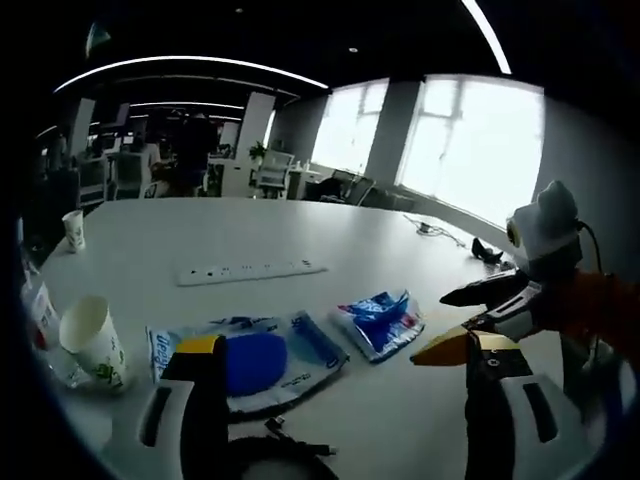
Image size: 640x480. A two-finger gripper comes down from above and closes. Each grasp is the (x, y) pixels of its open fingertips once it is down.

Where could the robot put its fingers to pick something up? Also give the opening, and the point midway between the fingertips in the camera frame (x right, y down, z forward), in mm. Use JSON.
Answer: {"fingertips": [[386, 305], [404, 322]], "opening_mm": 48, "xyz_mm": [89, 108, 321]}

